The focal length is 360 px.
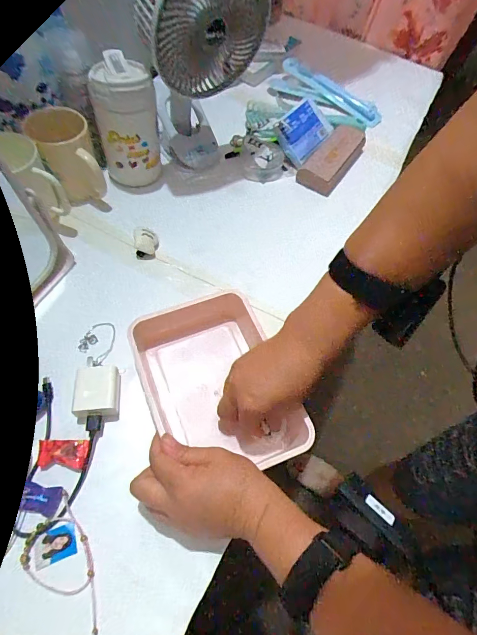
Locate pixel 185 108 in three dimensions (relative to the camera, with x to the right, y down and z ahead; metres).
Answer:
(-0.096, -0.380, 0.649)

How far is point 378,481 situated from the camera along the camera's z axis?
0.983ft

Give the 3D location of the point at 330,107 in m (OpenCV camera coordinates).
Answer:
(0.201, -0.457, 0.777)

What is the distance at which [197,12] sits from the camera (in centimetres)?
44.2

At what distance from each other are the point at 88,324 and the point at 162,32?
373 mm

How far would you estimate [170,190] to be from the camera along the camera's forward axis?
0.597m

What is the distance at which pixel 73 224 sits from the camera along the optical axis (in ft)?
1.783

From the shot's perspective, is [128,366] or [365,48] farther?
[365,48]

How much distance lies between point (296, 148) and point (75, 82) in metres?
0.366

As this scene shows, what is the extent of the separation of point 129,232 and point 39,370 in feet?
0.793

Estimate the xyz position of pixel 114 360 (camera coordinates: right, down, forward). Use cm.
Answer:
(-14.9, 5.2, 43.1)

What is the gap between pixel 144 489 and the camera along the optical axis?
31.7 centimetres

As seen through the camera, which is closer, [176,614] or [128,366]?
[176,614]

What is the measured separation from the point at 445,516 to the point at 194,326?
12.78 inches

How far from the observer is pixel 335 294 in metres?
0.322

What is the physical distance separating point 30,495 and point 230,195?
51.6 centimetres

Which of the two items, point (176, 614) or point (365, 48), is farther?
point (365, 48)

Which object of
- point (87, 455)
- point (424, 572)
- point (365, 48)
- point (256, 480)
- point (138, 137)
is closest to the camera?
point (424, 572)

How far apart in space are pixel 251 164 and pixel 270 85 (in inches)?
12.65

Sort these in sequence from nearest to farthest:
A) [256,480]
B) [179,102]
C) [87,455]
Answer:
[256,480] → [87,455] → [179,102]

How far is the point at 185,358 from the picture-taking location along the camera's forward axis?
443 millimetres

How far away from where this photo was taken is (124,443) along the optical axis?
1.282 feet

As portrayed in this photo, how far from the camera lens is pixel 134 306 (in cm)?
47.7
